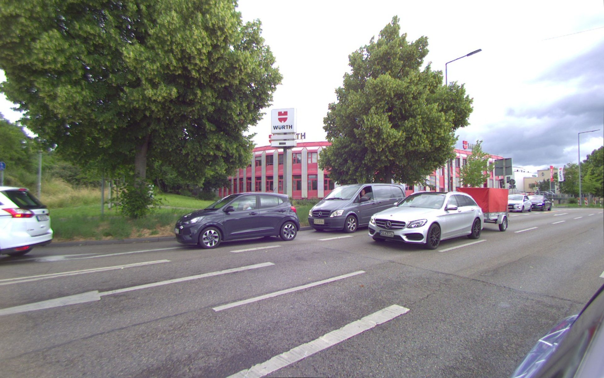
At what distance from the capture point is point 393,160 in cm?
2067

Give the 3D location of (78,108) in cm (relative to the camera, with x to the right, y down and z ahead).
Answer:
(-634, -213, 901)

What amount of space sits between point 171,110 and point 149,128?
147 cm

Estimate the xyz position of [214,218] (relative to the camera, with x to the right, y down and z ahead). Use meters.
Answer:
(-2.23, 0.86, 8.33)

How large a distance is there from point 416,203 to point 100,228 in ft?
35.3

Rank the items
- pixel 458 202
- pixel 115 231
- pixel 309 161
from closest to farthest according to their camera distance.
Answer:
pixel 458 202 < pixel 115 231 < pixel 309 161

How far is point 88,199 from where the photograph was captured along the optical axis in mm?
25917

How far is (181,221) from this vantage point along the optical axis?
845 cm

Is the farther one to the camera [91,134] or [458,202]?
[91,134]

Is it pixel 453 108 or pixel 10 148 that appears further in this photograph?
pixel 10 148

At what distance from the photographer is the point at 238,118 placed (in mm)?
11703

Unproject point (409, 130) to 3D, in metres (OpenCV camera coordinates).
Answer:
(6.13, -2.88, 17.17)

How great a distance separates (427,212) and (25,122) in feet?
42.5

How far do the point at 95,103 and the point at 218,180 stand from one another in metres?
34.8

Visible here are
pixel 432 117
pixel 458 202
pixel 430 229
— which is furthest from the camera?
pixel 432 117

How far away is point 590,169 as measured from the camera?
5731 cm

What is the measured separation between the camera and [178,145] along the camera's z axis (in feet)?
39.0

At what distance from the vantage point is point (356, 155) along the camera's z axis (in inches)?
755

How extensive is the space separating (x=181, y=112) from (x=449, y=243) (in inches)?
350

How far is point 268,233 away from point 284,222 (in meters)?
0.61

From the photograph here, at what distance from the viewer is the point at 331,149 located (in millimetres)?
19887

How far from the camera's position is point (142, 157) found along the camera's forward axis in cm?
1216

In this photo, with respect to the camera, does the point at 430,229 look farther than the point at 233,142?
No
